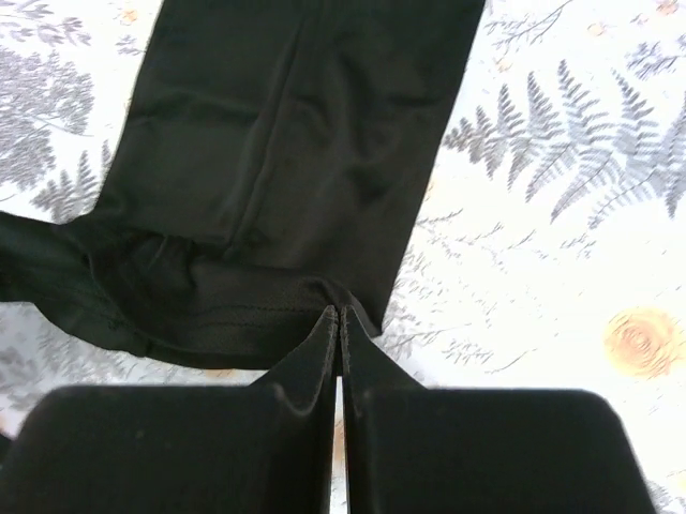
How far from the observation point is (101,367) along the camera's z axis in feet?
0.916

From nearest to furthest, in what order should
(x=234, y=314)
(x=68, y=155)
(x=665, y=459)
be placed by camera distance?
1. (x=234, y=314)
2. (x=665, y=459)
3. (x=68, y=155)

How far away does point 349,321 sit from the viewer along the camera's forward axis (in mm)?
127

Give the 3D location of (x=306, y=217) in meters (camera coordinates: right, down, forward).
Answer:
(-0.023, -0.027, 0.263)

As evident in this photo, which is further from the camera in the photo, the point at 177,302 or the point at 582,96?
the point at 582,96

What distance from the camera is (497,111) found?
0.258 m

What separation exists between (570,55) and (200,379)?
0.307 metres

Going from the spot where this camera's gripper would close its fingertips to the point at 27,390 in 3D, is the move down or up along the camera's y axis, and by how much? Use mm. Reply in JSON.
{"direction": "down", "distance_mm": 69}

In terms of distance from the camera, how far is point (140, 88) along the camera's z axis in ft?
0.957

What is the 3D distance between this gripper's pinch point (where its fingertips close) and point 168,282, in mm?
87

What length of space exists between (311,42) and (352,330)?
0.226 meters

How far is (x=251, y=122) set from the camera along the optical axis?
0.907 ft

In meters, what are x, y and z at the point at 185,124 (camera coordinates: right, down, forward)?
(-0.107, -0.093, 0.284)

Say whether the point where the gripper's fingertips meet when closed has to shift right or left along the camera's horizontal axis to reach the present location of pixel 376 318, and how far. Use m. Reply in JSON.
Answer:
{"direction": "right", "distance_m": 0.022}

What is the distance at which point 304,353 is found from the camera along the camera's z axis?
100 millimetres

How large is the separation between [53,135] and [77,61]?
0.057 metres

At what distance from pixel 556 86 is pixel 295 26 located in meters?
0.171

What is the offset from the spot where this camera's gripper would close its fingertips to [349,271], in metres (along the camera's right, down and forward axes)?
(0.005, -0.013, 0.109)

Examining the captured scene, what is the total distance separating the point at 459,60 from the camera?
0.854 feet

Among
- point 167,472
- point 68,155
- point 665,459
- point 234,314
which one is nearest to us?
point 167,472

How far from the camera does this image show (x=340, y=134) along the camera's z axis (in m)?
0.265

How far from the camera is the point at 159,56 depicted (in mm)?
292

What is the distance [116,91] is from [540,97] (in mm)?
285

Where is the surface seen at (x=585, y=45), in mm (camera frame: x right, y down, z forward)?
(148, -132, 254)

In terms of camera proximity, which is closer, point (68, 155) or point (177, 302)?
point (177, 302)

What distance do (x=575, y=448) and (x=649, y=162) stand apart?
27.7 centimetres
